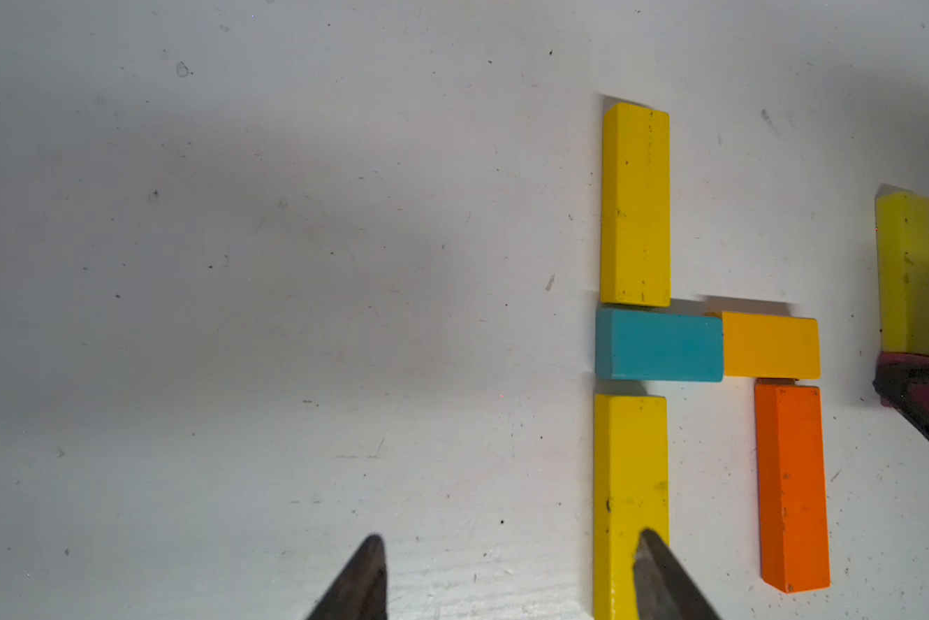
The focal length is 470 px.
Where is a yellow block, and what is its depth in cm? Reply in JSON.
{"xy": [628, 421], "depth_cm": 20.5}
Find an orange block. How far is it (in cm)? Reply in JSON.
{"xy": [791, 453], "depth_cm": 22.9}
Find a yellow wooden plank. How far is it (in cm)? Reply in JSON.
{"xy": [907, 232], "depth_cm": 27.4}
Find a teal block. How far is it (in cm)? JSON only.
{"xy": [651, 345], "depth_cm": 21.2}
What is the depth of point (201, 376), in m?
0.172
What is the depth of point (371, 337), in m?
0.191
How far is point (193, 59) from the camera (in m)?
0.184
